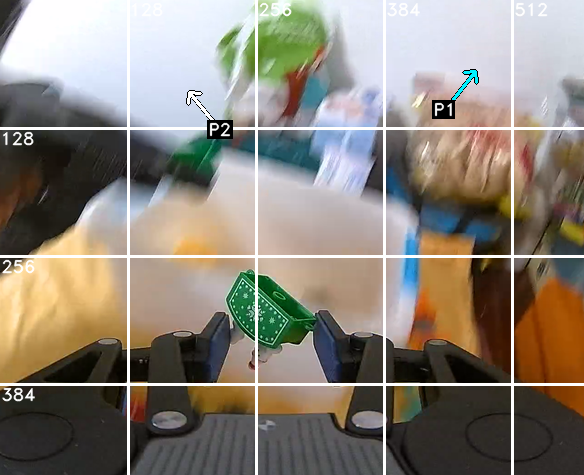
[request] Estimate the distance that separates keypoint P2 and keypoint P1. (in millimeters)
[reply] My estimate is 649 mm.
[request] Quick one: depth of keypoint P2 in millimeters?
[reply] It's 764 mm away.
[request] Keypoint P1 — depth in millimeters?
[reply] Approximately 510 mm.
